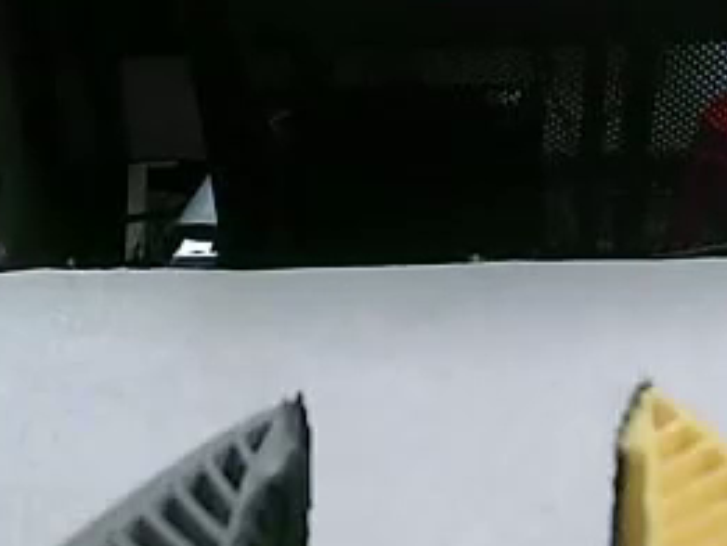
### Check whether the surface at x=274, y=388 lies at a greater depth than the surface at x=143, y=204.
no

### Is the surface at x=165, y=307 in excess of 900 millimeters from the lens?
no

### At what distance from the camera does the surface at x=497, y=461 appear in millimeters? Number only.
385

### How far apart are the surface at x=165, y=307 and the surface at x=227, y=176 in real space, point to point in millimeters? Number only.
234

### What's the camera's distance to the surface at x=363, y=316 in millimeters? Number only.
461

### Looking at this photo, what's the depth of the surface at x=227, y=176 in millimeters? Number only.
693

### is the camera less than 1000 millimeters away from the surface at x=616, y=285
yes

